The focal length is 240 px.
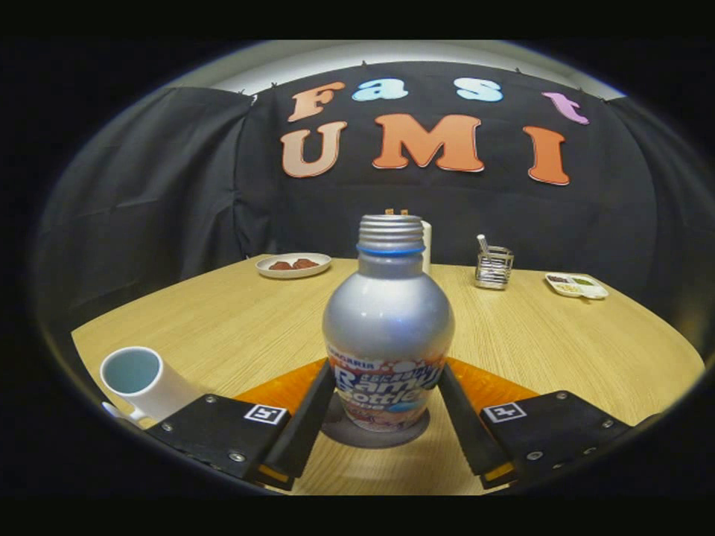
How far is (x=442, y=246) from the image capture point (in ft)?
2.45

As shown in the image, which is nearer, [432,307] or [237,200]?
[432,307]

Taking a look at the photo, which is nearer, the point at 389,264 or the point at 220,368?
the point at 389,264

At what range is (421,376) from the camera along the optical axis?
0.10 metres

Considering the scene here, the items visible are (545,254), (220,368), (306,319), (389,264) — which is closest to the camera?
(389,264)

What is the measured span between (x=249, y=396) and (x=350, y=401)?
0.06 metres

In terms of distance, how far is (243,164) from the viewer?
0.89 metres

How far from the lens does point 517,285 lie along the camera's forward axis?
19.16 inches

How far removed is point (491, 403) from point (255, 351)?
0.27 metres

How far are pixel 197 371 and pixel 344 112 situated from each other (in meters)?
0.97

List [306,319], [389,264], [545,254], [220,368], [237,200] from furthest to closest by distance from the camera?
[237,200]
[545,254]
[306,319]
[220,368]
[389,264]

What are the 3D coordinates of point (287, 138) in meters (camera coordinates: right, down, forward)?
(-0.307, -0.615, 0.829)

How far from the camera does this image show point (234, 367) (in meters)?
0.23

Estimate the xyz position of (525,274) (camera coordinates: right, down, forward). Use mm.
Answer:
(487, 19, 575)

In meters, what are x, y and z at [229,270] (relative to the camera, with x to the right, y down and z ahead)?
(-0.410, 0.007, 0.685)

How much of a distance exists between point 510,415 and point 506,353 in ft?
0.76

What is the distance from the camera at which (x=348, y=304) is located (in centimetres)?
10.8

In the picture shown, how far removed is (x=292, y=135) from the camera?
817 mm

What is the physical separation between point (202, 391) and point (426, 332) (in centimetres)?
23.3

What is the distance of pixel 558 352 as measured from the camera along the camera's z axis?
213 mm

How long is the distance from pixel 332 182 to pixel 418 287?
80.6 cm

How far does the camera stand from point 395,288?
0.10 meters
